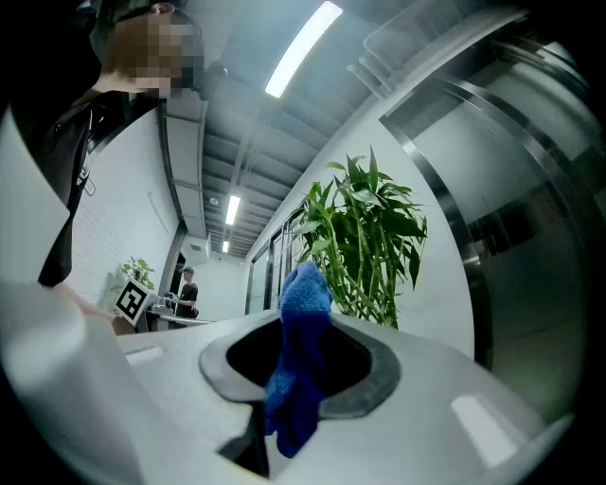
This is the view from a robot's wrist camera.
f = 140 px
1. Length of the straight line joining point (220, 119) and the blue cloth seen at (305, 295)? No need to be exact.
2.7 m
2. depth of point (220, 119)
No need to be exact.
1.5 m
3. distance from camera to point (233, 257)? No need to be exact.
5.2 m
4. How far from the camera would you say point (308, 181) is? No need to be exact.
2.2 m
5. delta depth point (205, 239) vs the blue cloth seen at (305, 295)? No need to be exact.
4.1 m
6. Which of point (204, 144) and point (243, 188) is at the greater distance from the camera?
Point (243, 188)
